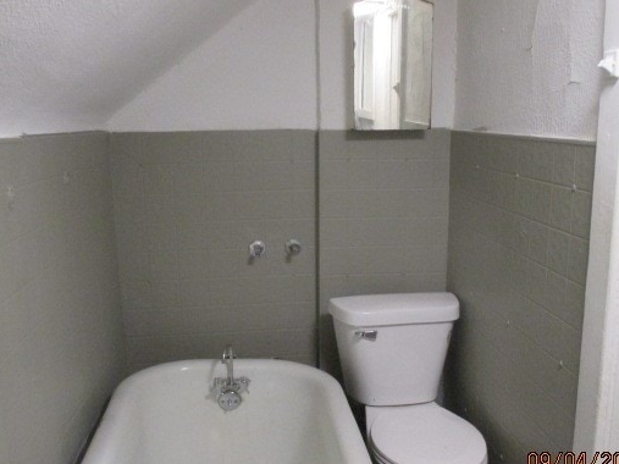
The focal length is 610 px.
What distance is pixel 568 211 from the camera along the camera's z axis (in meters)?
1.52

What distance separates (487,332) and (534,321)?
37 centimetres

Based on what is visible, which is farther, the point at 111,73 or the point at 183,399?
the point at 183,399

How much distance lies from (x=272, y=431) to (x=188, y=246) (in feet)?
2.62

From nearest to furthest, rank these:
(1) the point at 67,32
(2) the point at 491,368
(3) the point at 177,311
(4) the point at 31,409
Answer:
(1) the point at 67,32 → (4) the point at 31,409 → (2) the point at 491,368 → (3) the point at 177,311

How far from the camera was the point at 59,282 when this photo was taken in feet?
5.53

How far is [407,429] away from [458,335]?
0.48 metres

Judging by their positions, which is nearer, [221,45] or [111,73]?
[111,73]

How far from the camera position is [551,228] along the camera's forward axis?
1.60 metres

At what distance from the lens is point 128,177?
7.79ft

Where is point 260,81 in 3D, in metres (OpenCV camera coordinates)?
(-0.19, -0.59, 2.38)

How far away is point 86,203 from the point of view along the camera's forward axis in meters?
1.99

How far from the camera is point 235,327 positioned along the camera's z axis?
2.52 metres

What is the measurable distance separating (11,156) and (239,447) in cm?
139

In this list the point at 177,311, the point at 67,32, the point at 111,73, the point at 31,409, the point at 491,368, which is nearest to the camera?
the point at 67,32

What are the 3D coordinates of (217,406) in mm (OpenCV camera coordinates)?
(-343, 653, 2253)

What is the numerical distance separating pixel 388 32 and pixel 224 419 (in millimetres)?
1557

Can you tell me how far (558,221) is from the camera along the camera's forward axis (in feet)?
5.14

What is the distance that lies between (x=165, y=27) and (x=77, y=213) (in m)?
0.64

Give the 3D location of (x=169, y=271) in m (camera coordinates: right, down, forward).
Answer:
(-0.57, 0.16, 2.45)

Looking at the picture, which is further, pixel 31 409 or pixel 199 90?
pixel 199 90

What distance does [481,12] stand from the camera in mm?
2112

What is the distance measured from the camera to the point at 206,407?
2.25 m
